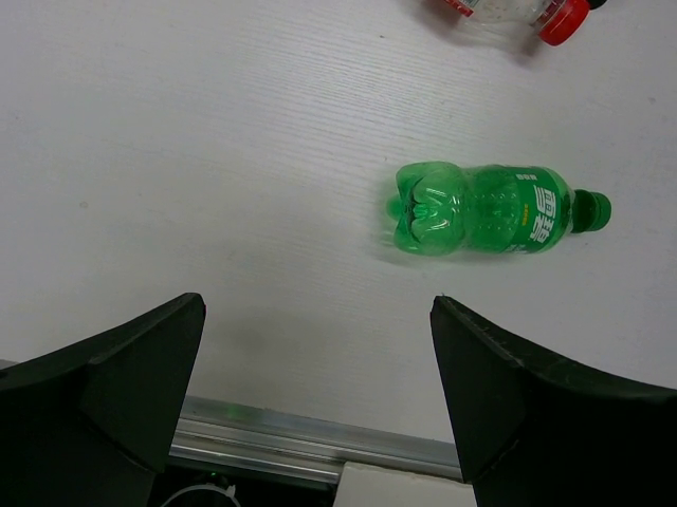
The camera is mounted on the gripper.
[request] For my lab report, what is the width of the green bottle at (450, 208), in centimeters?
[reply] About 5.5 cm
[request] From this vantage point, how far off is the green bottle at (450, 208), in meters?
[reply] About 0.245 m
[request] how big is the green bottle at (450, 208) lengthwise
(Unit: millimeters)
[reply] About 159 mm
